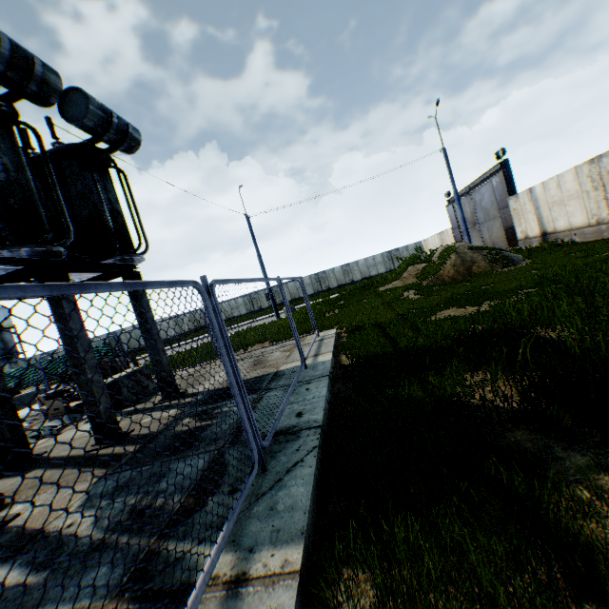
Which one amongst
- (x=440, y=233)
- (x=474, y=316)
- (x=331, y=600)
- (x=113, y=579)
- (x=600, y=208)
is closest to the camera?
(x=331, y=600)

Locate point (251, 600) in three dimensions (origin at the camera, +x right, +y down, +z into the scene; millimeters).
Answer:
(-333, 1869, 1920)

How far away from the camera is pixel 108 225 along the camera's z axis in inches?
283

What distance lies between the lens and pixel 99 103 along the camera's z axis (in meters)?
7.05

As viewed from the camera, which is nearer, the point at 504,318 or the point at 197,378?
the point at 504,318

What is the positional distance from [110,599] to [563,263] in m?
14.2

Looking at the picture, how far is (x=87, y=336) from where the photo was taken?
5.93 metres

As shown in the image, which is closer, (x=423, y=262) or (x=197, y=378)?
(x=197, y=378)

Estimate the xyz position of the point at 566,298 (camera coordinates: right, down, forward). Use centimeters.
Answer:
(521, -12, 605)

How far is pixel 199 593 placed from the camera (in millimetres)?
1883

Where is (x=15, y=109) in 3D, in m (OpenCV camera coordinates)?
(-5.43, -3.66, 5.72)

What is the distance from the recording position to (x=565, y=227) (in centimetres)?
1609

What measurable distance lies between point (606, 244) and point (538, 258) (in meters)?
2.25

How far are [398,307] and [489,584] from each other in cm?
918

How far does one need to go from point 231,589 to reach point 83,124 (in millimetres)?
8904

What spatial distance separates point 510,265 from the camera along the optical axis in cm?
1438

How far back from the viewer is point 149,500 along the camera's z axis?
3.43 metres

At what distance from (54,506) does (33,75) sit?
7.08m

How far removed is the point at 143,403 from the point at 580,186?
20.4 m

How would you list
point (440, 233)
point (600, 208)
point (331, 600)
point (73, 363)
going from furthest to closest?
point (440, 233)
point (600, 208)
point (73, 363)
point (331, 600)

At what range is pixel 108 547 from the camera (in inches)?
112

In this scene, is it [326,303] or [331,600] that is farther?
[326,303]

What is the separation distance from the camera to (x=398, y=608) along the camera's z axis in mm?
1701
